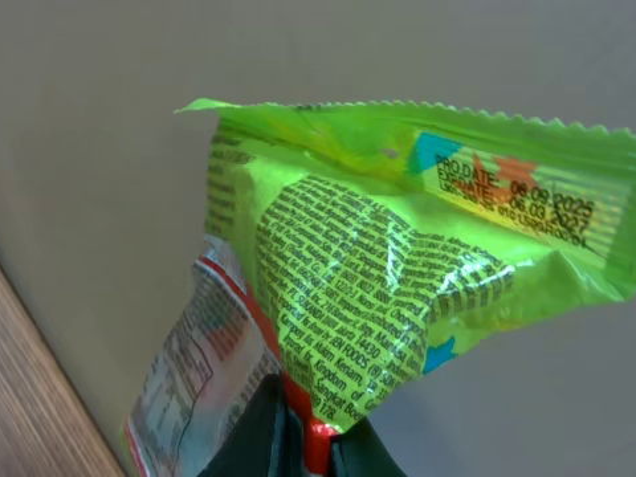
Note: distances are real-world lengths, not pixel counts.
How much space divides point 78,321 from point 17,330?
0.141ft

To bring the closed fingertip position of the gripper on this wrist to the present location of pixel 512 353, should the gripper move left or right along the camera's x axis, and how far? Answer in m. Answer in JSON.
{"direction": "right", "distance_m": 0.088}

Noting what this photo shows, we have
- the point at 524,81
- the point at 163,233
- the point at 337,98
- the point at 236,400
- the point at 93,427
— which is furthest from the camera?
the point at 93,427

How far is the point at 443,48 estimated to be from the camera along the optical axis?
0.617ft

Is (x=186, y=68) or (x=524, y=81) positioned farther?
(x=186, y=68)

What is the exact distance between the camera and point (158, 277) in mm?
262

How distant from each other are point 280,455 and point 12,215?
1.105ft

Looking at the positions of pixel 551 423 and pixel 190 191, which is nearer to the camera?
pixel 551 423

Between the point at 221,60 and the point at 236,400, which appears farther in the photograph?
the point at 221,60

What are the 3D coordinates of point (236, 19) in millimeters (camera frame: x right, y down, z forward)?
(-42, -112, 217)

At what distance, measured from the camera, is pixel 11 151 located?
304 millimetres

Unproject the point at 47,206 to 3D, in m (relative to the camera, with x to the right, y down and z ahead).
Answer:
(-0.191, -0.023, 0.296)

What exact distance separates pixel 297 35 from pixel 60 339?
269 mm

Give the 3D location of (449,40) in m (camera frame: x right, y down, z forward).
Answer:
(0.057, -0.086, 0.187)

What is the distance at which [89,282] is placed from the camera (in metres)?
0.29

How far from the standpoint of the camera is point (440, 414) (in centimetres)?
20.6

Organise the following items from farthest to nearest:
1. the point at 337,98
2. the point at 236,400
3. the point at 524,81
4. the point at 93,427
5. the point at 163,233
the point at 93,427 → the point at 163,233 → the point at 337,98 → the point at 524,81 → the point at 236,400

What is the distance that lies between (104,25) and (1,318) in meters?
0.21

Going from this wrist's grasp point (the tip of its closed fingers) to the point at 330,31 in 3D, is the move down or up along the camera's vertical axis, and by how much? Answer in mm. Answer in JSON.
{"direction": "up", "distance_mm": 133}

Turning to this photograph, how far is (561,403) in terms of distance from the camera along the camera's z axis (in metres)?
0.19

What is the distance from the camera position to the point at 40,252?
0.30 m

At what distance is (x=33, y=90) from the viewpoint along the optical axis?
0.936 ft

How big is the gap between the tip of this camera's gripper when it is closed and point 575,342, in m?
0.14

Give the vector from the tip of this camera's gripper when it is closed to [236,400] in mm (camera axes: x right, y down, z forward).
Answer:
(-17, 5, 9)

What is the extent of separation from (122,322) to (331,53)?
211 mm

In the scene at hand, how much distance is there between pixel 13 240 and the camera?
31.5 centimetres

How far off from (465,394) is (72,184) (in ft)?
0.89
